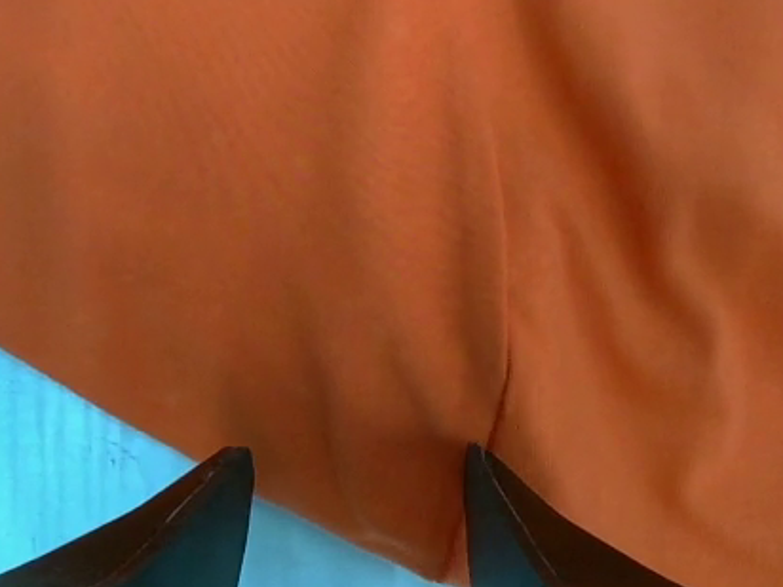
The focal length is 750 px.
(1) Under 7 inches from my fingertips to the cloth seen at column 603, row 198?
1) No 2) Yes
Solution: 2
